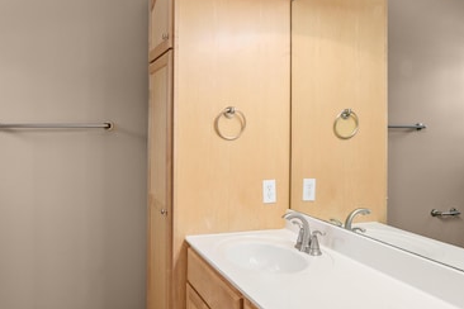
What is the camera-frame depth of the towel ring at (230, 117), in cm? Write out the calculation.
Edges: (229, 106), (229, 141)
True span parallel to the image plane ≈ 17.4 cm
Span in the image = 141 - 106 = 35 px
Focal length ≈ 440 px
Distance = focal length · true span / span in the image = 440 · 17.4 / 35 = 218.7 cm
